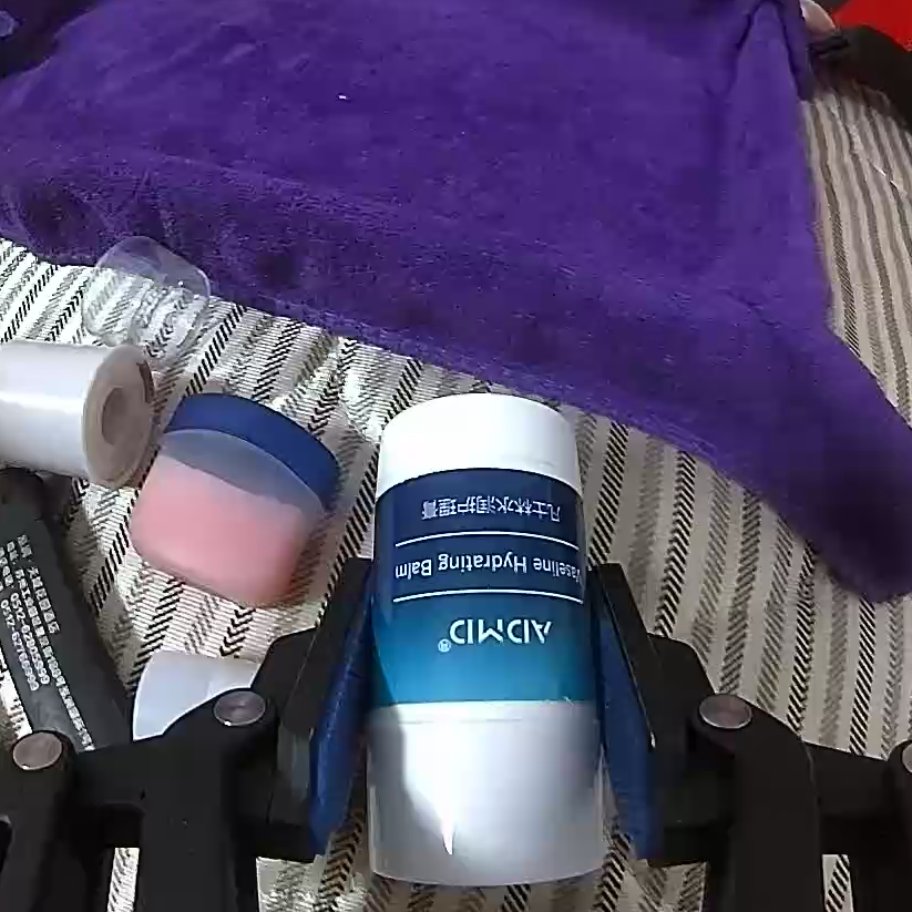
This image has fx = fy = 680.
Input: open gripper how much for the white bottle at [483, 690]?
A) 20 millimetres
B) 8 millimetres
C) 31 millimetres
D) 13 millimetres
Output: C
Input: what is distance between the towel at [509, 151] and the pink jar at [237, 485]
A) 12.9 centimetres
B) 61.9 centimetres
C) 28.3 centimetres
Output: A
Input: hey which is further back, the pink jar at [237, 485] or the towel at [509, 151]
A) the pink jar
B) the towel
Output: B
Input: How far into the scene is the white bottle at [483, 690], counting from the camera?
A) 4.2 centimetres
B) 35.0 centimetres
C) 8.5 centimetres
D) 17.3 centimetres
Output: C
